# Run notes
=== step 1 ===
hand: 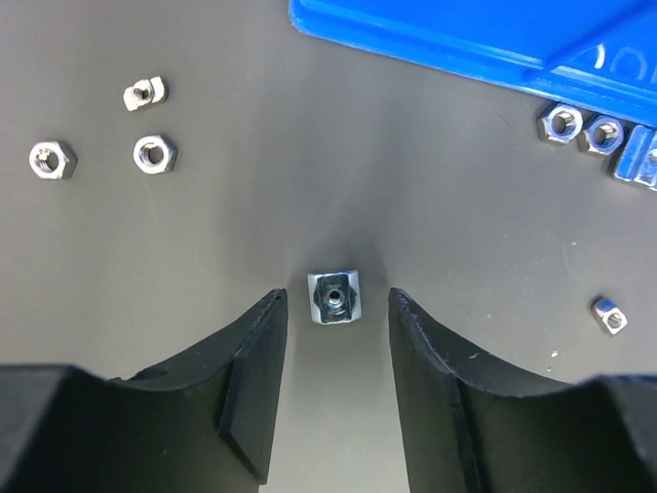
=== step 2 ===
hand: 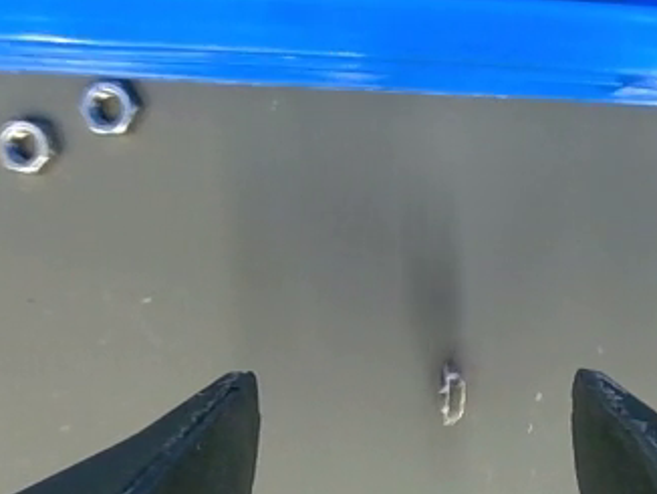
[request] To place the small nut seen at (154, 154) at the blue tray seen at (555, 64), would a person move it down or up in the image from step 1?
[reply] Up.
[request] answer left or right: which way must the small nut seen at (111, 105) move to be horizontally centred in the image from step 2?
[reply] Right.
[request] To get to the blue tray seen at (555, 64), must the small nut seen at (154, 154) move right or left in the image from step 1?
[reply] Right.
